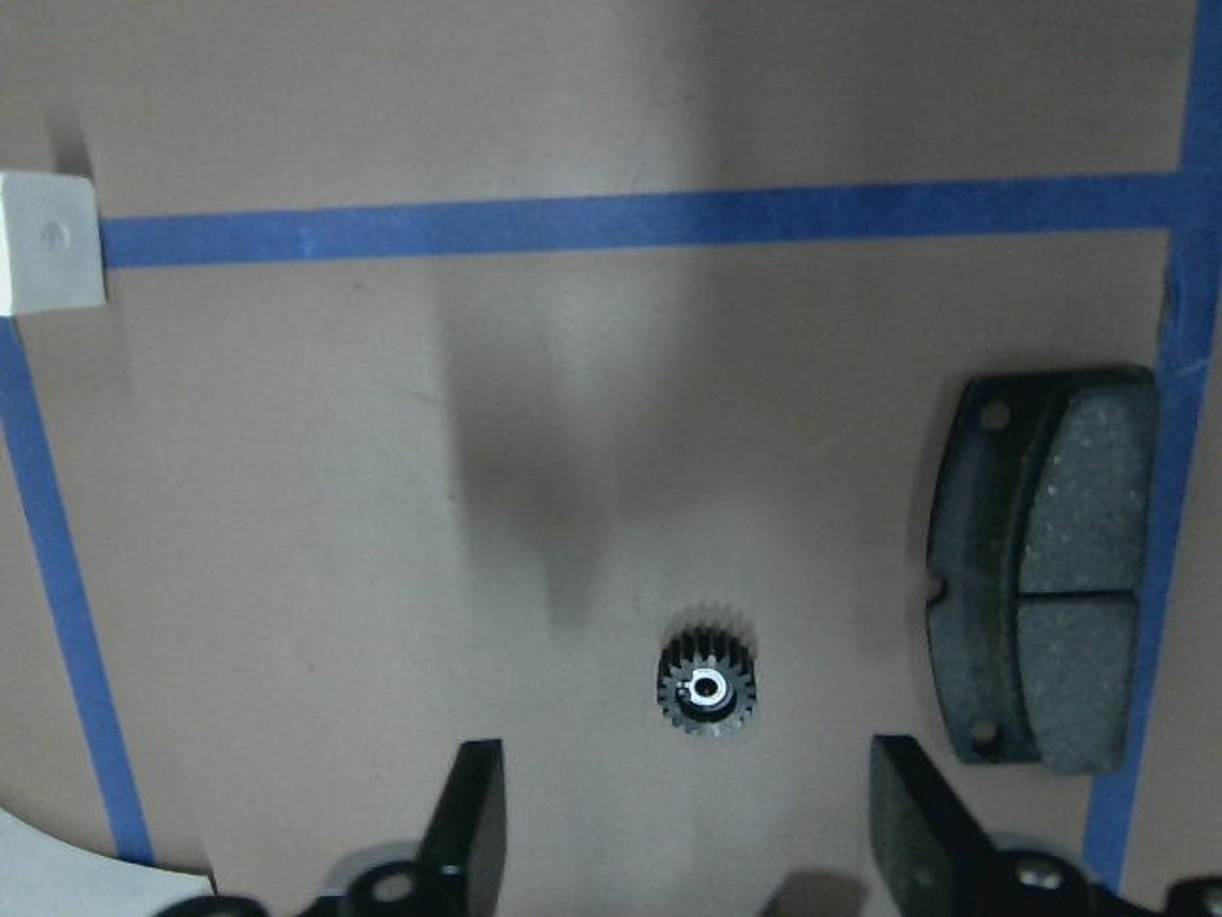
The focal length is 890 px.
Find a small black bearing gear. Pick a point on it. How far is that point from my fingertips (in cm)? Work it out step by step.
Where the fingertips would meet: pixel (684, 779), depth ~ 16.0 cm
Small black bearing gear: pixel (707, 669), depth ~ 19.3 cm
Forward = object depth - fingertip depth = 19.3 - 16.0 = 3.3 cm
Right of the fingertips ~ 0.7 cm
Down from the fingertips ~ -1.2 cm
Distance = sqrt(forward**2 + right**2 + down**2) = sqrt(3.3**2 + 0.7**2 + (-1.2)**2) = 3.6 cm
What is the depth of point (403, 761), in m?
0.214
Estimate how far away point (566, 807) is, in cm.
21.5
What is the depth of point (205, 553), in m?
0.200
